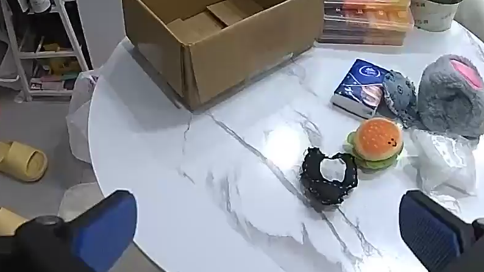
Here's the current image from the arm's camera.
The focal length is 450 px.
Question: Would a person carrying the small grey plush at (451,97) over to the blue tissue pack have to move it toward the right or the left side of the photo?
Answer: Left

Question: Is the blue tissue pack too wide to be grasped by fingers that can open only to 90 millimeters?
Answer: No

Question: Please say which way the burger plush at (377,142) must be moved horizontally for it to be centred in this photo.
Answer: Left

